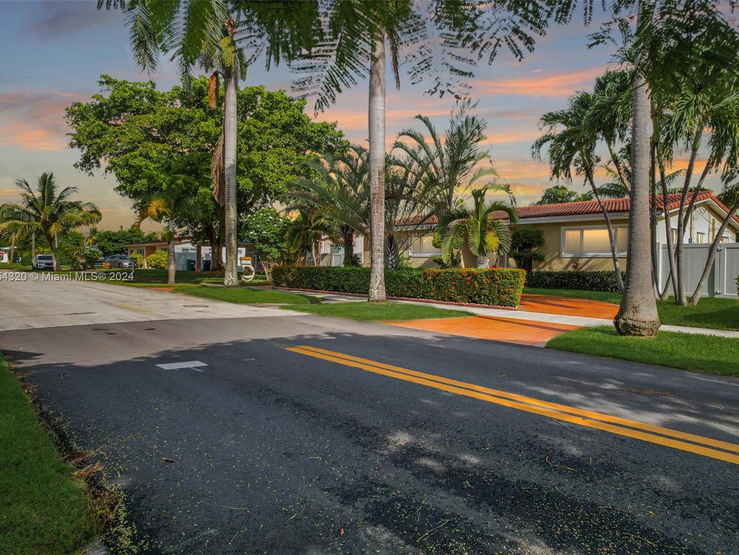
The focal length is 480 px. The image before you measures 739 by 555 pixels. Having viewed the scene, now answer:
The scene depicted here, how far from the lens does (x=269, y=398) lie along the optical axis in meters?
5.07

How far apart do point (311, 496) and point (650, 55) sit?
2752 millimetres

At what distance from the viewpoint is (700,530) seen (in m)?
2.49

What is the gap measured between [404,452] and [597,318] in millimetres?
11262

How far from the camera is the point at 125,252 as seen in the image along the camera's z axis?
71096 mm

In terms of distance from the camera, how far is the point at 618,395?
526 centimetres

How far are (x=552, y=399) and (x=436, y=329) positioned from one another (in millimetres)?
5870

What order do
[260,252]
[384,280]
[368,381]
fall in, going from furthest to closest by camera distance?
[260,252]
[384,280]
[368,381]

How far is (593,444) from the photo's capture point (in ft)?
12.2

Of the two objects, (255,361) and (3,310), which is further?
(3,310)

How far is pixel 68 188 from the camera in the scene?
42.1 meters

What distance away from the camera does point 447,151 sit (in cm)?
1699

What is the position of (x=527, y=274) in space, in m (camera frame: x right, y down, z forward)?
(8.09, -0.17, 24.49)

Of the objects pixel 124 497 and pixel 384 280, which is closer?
pixel 124 497

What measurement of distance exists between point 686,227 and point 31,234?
51235mm

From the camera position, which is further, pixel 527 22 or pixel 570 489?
pixel 570 489

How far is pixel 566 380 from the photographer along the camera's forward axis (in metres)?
5.95

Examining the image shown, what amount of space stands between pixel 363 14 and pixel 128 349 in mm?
7960

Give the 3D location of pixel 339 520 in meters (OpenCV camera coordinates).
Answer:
(-0.16, 1.32, 2.63)

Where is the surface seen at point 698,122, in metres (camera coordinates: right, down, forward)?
(6.40, -3.00, 9.21)

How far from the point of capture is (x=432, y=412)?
14.9 ft

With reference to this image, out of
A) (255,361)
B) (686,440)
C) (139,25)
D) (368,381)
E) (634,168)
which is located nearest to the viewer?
(139,25)

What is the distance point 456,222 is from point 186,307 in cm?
941
